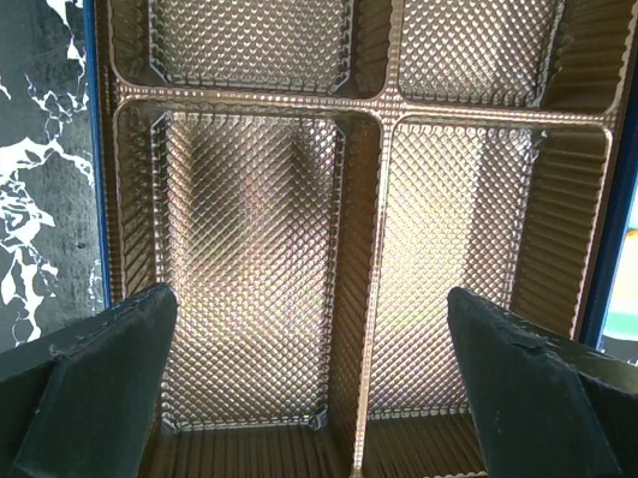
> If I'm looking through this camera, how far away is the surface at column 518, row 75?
Depth: 22.8 cm.
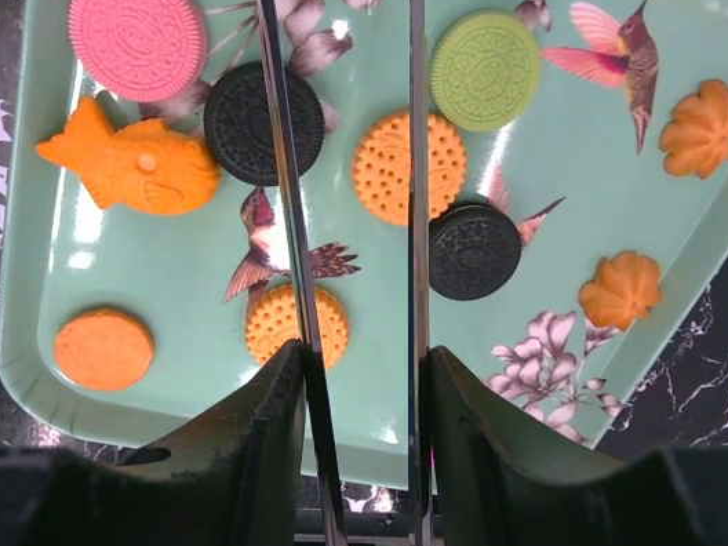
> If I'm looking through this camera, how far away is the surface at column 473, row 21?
Depth: 20.3 cm.
